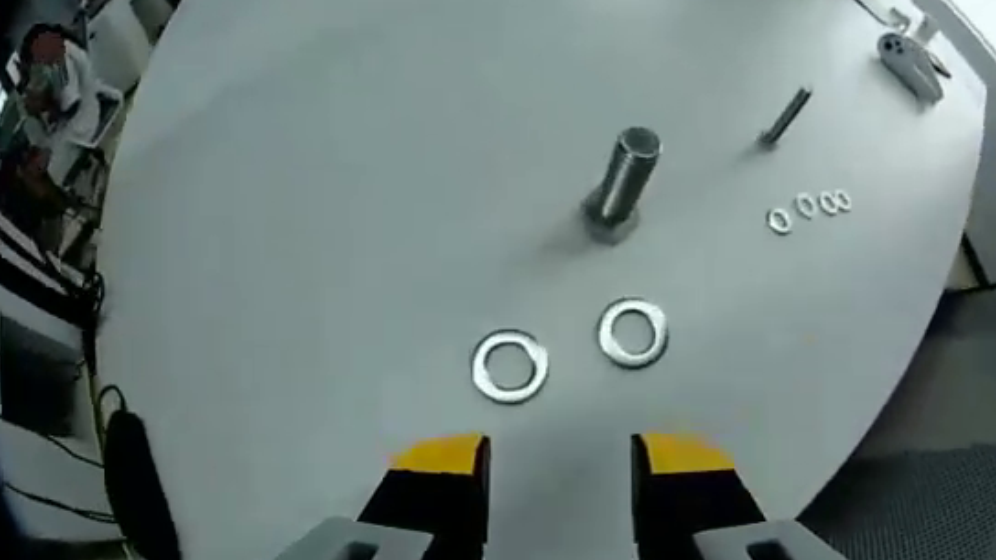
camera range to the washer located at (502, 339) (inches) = 7.2
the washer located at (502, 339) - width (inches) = 1.4
